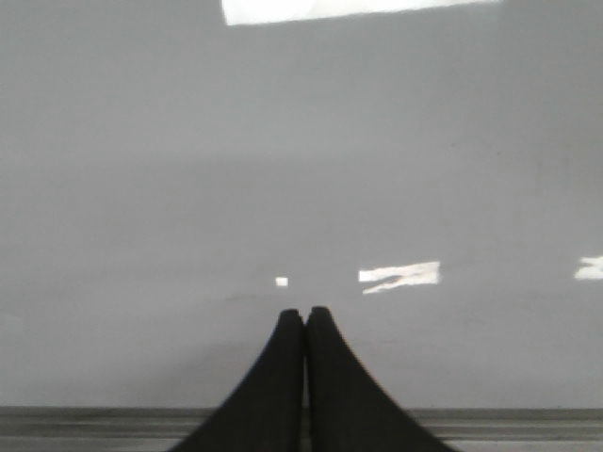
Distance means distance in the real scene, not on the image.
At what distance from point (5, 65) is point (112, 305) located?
89 mm

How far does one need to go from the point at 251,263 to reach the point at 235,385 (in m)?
0.04

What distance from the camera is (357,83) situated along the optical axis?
0.15 metres

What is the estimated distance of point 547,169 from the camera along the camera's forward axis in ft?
0.49

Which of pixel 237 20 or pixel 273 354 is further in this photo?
pixel 237 20

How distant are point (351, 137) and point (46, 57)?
0.10 meters

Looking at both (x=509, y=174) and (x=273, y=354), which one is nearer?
(x=273, y=354)

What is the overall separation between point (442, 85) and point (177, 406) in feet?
0.44

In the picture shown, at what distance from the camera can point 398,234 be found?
150 millimetres

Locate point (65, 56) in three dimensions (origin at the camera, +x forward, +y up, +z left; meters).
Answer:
(0.156, 0.054, 0.080)

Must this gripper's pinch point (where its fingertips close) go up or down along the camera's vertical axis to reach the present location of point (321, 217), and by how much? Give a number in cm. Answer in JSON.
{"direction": "up", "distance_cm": 3.2}

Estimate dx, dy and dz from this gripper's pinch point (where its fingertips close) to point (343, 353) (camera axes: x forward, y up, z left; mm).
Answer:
(-29, 5, -7)

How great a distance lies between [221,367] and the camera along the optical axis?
0.491 feet

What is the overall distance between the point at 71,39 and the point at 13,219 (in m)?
0.06

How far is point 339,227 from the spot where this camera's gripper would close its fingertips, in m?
0.04

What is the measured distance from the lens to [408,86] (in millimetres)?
151

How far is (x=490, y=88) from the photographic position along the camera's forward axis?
0.492ft

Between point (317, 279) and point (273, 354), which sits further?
point (317, 279)

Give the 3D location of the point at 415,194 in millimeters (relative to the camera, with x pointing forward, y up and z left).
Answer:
(150, 7, -36)

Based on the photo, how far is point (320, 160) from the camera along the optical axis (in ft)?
0.50

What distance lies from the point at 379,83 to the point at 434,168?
3.3cm

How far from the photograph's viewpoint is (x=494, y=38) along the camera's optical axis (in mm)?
150

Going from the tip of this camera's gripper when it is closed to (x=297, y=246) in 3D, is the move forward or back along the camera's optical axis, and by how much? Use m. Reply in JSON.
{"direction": "forward", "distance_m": 0.034}

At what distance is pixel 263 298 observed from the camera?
15.1cm

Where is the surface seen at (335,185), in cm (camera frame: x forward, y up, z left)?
(15.1, 1.0, -1.0)
